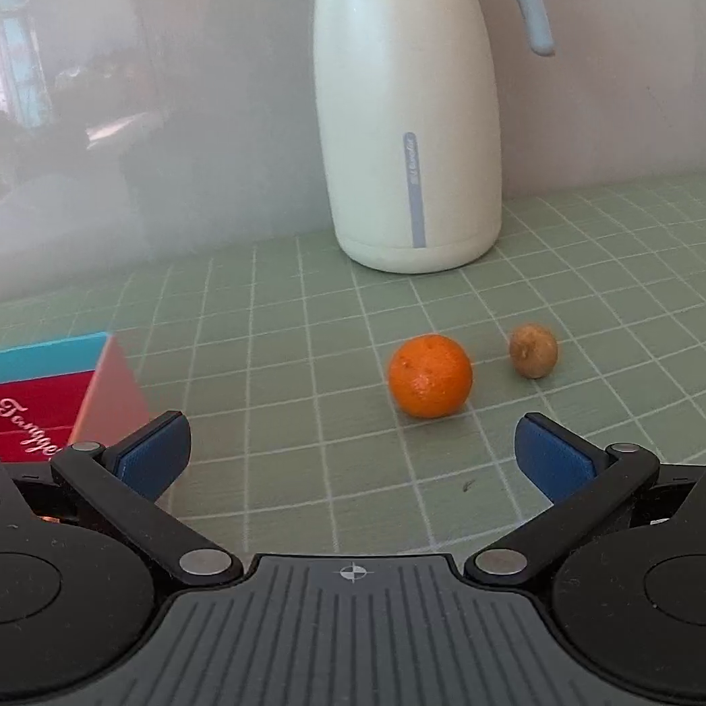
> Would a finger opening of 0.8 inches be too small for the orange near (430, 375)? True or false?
True
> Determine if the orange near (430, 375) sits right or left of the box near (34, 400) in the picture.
Right
